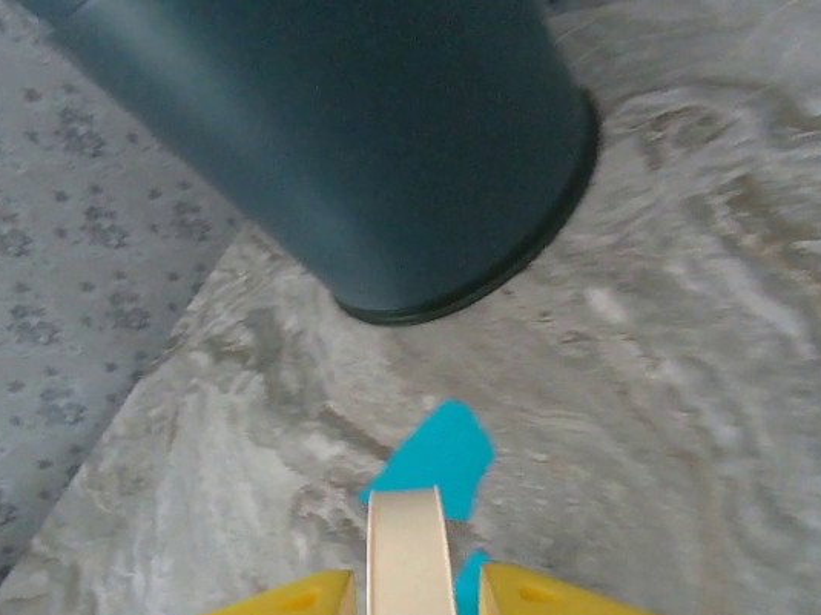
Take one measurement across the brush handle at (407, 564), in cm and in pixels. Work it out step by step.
Real size ≈ 2.2 cm
Opposite edges: (367, 564), (450, 564)
Size in the image = 450 - 367 = 83 px
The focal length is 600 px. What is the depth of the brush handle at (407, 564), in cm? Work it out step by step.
Depth = focal length · real size / size in the image = 600 · 2.2 / 83 = 15.9 cm
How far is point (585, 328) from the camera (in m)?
0.32
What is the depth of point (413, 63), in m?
0.28
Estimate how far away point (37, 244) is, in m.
0.55
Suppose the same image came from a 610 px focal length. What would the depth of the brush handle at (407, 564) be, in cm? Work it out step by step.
Depth = focal length · real size / size in the image = 610 · 2.2 / 83 = 16.2 cm
